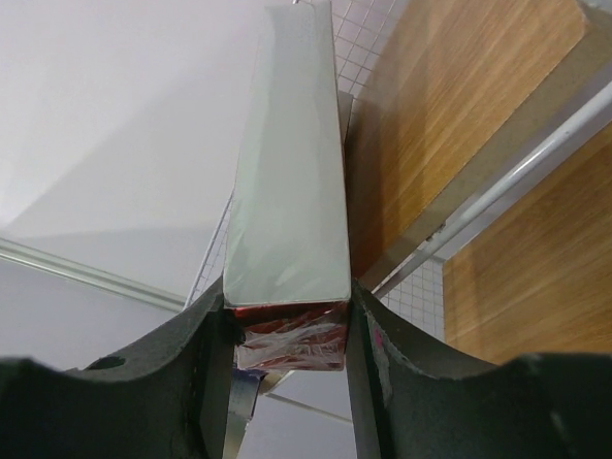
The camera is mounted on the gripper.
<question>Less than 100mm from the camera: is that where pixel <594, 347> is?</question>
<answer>no</answer>
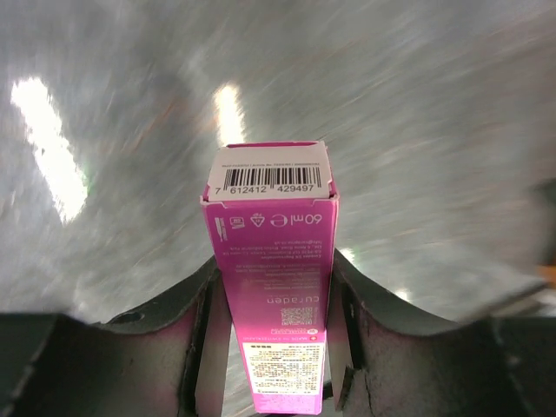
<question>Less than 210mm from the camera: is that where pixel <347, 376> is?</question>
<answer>yes</answer>
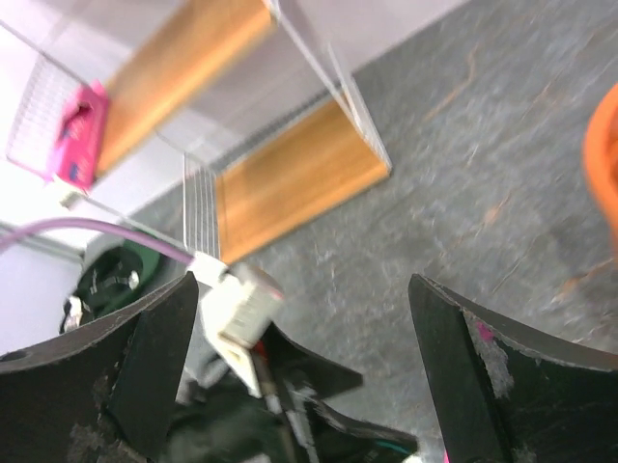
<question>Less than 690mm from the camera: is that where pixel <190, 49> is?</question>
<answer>yes</answer>
